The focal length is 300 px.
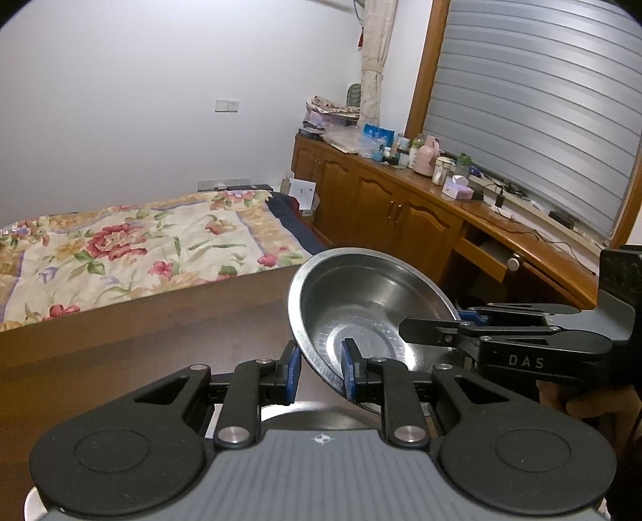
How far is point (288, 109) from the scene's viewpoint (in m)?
2.028

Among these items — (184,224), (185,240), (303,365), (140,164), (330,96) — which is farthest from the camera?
(330,96)

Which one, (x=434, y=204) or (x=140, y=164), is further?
(x=140, y=164)

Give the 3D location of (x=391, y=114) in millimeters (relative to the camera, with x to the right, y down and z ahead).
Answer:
(484, -1175, 1879)

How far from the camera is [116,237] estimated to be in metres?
0.964

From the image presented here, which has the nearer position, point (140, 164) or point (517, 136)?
point (517, 136)

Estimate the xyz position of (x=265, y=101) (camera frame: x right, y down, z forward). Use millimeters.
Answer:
(-432, -1303, 1901)

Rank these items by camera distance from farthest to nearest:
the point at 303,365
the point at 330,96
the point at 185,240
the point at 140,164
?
the point at 330,96 > the point at 140,164 > the point at 185,240 > the point at 303,365

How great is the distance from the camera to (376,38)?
161.2 centimetres

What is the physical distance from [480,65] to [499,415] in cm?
201.4

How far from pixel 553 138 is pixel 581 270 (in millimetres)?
709

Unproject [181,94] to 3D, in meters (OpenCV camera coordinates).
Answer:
(-0.950, -1.229, 1.549)

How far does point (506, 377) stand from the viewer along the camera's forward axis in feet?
0.462

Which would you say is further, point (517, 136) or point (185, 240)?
point (517, 136)

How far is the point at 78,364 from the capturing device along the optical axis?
0.264 meters

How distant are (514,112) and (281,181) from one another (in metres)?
1.817

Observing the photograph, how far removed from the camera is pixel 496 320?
21.0 cm

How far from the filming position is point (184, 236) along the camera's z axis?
1066 millimetres

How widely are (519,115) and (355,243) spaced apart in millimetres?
1292

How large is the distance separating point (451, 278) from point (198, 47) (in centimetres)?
211.7

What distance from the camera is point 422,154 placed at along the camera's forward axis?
1.559m

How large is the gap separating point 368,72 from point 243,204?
4.620 feet

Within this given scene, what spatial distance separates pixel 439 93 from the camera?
157.6cm
